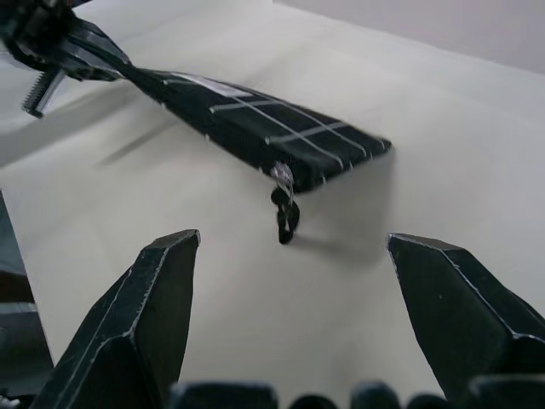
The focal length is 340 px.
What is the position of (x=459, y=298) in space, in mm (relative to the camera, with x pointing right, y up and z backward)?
(39, -19, -68)

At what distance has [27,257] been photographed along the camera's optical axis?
0.243 meters

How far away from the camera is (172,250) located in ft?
0.257

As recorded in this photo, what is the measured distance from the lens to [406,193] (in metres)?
0.218

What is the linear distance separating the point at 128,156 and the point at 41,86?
8.6 cm

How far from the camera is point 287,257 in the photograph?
203 mm

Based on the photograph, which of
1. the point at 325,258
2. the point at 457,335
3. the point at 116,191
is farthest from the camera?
the point at 116,191

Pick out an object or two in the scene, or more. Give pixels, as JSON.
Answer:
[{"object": "cord", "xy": [285, 217]}]

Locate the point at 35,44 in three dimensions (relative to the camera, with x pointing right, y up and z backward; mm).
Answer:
(-171, 118, -244)

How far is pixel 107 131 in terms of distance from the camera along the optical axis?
1.057ft

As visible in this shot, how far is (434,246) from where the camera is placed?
7.9cm

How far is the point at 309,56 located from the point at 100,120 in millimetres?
223

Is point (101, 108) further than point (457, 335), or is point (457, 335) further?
point (101, 108)

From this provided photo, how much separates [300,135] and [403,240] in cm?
10.5

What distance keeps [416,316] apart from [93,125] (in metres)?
0.345

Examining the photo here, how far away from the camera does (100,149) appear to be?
307 mm

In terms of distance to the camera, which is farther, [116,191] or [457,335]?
[116,191]

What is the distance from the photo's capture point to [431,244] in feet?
0.270
